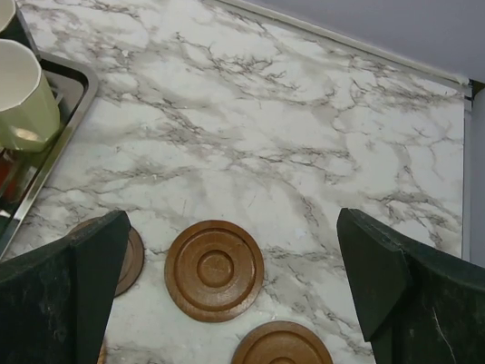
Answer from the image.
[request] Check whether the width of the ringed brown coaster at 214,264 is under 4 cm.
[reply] no
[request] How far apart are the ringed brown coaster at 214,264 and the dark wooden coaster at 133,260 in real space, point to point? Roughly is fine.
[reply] 9 cm
